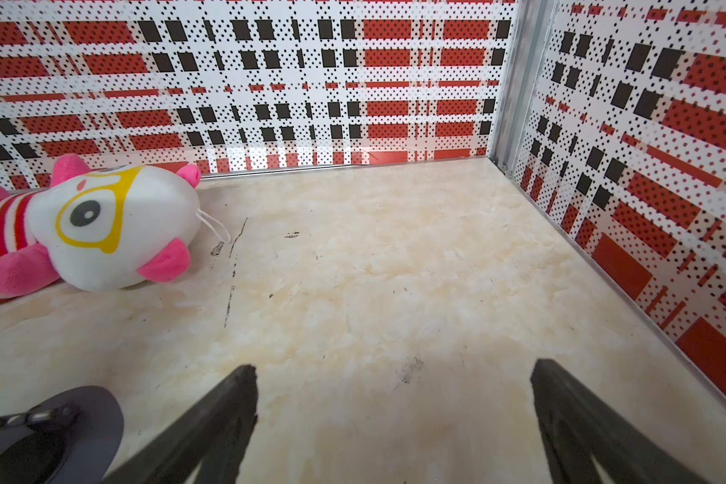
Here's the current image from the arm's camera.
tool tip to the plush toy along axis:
135 mm
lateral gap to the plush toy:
left by 222 mm
